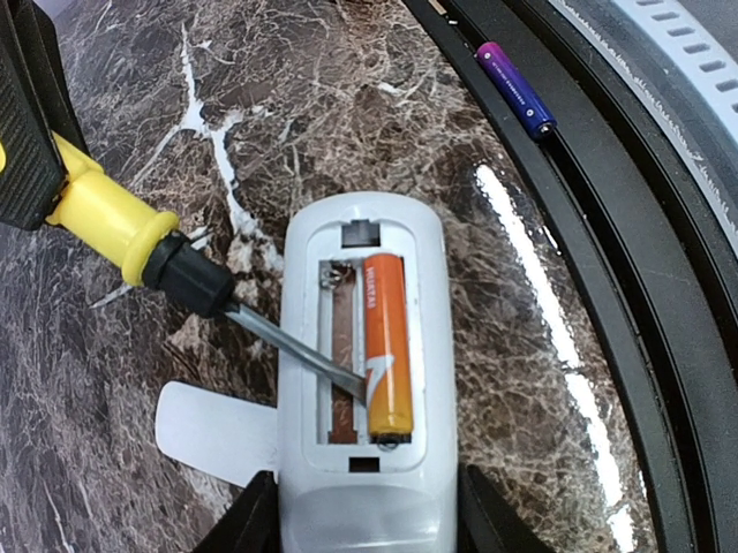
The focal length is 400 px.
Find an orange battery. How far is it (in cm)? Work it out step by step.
Location: (388, 350)
Edge pixels: (381, 255), (391, 441)
Size in the image = √((391 - 381)² + (441 - 255)²) = 186 px
Real size ≈ 4.3 cm
Depth = focal length · real size / size in the image = 400 · 4.3 / 186 = 9.2 cm
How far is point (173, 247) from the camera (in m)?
0.078
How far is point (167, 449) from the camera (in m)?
0.115
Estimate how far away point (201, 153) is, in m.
0.155
